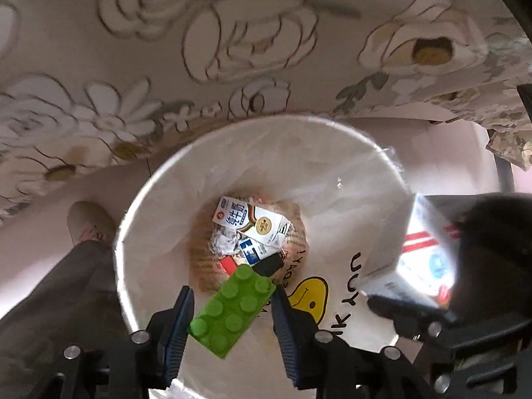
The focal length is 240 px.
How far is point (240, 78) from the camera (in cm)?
10.6
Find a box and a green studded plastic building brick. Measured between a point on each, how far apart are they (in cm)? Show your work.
Box: at (410, 264), depth ≈ 8.7 cm
Green studded plastic building brick: at (230, 311), depth ≈ 9.7 cm
Gap across the image ≈ 8.5 cm
Depth gap = 9.7 - 8.7 = 1.0 cm
Total distance = √(gap across the image² + depth gap²) = √(8.5² + 1.0²) = 8.6 cm
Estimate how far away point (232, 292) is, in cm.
9.9
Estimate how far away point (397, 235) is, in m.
0.102
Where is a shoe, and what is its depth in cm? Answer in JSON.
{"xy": [89, 222], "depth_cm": 35.5}
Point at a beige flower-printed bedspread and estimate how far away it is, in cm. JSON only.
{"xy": [115, 60], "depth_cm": 5.7}
